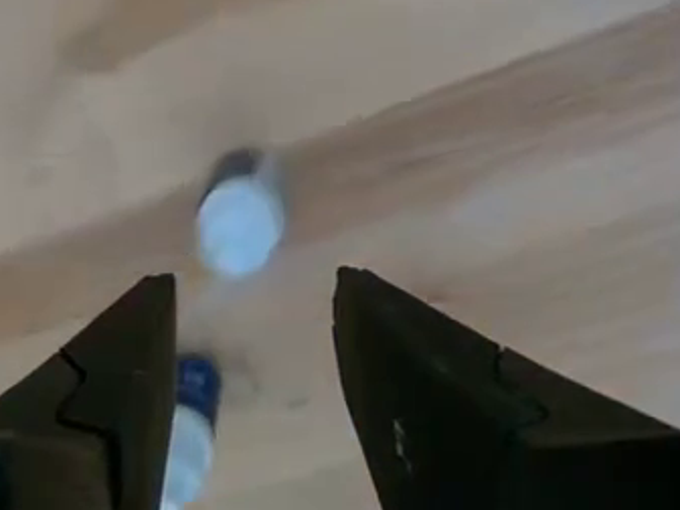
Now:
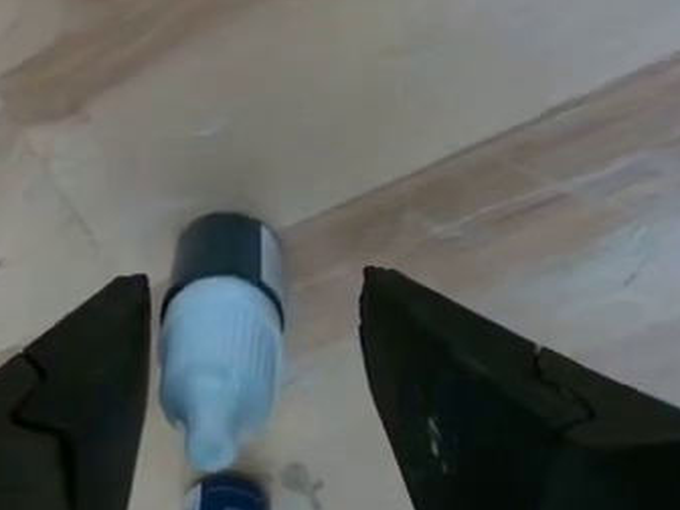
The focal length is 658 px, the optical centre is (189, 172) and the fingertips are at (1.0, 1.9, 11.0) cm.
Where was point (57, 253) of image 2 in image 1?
[93, 166]
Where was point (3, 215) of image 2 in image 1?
[56, 136]
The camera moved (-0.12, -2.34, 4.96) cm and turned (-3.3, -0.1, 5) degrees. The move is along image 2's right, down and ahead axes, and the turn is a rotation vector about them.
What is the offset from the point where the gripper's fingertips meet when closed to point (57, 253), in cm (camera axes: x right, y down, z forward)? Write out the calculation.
Match in image 1: (93, 166)
Lens distortion: small
Corrected for the turn = (93, 166) rotated by (3.3, 0.1, -5) degrees = (92, 136)
Shift in y = 136 − 253 = -117 px
Pixels from centre = 136 − 172 = -36 px
Depth = (focal length × move down − pixels from centre × move ahead) / shift = (658 × (-2.34) − (-36) × 4.96) / (-117) = (-1539.72 − (-178.56)) / (-117) = -1361.16 / (-117) = 11.6 cm
Right of the camera = (x − centre x) × depth / focal length = (57 − 189) × 11.6 / 658 = -2.3 cm
Down from the camera = (y − centre y) × depth / focal length = (253 − 172) × 11.6 / 658 = 1.4 cm
Offset = (right, down, depth) − fingertips = (-2.3, 1.4, 11.6) − (1.0, 1.9, 11.0) = (-3.3, -0.5, 0.6) cm
Would the fingertips close on that exact spot? maybe
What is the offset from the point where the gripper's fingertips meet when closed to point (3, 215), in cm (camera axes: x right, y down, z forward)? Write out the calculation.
Match in image 1: (56, 136)
Lens distortion: small
Corrected for the turn = (56, 136) rotated by (3.3, 0.1, -5) degrees = (52, 110)
Shift in y = 110 − 215 = -105 px
Pixels from centre = 110 − 172 = -62 px
Depth = (focal length × move down − pixels from centre × move ahead) / shift = (658 × (-2.34) − (-62) × 4.96) / (-105) = (-1539.72 − (-307.52)) / (-105) = -1232.2 / (-105) = 11.7 cm
Right of the camera = (x − centre x) × depth / focal length = (3 − 189) × 11.7 / 658 = -3.3 cm
Down from the camera = (y − centre y) × depth / focal length = (215 − 172) × 11.7 / 658 = 0.8 cm
Offset = (right, down, depth) − fingertips = (-3.3, 0.8, 11.7) − (1.0, 1.9, 11.0) = (-4.3, -1.1, 0.7) cm
Would the fingertips close on that exact spot? maybe
